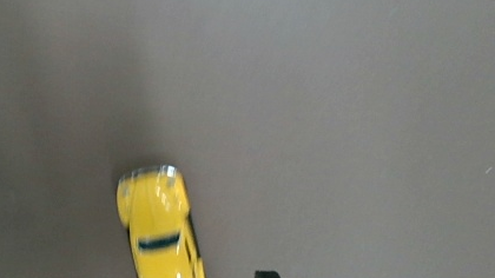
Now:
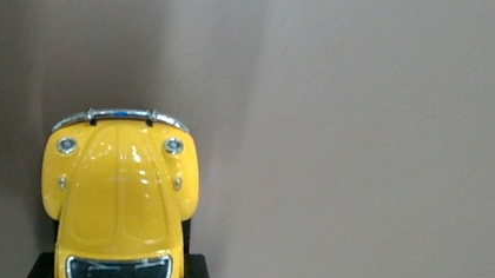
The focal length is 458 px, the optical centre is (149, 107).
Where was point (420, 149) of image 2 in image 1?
[318, 106]
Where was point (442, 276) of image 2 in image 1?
[356, 171]
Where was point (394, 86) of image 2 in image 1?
[293, 78]
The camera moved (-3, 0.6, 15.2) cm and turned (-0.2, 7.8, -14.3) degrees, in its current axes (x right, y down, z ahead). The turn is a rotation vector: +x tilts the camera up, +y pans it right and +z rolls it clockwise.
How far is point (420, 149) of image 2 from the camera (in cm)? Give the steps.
In image 1: (318, 106)
Lens distortion: small
Without the rotation = (318, 106) rotated by (0.2, -7.8, 14.3) degrees = (246, 137)
Shift in x = 246 − 420 = -174 px
Pixels from centre = 246 − 149 = 97 px
Depth = (focal length × move right − pixels from centre × move ahead) ÷ shift = (458 × (-3) − 97 × 15.2) ÷ (-174) = (-1374 − 1474.4) ÷ (-174) = -2848.4 ÷ (-174) = 16.4 cm
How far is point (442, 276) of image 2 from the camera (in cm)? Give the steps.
In image 1: (356, 171)
Lens distortion: small
Without the rotation = (356, 171) rotated by (0.2, -7.8, 14.3) degrees = (265, 206)
Shift in x = 265 − 442 = -177 px
Pixels from centre = 265 − 149 = 116 px
Depth = (focal length × move right − pixels from centre × move ahead) ÷ shift = (458 × (-3) − 116 × 15.2) ÷ (-177) = (-1374 − 1763.2) ÷ (-177) = -3137.2 ÷ (-177) = 17.7 cm
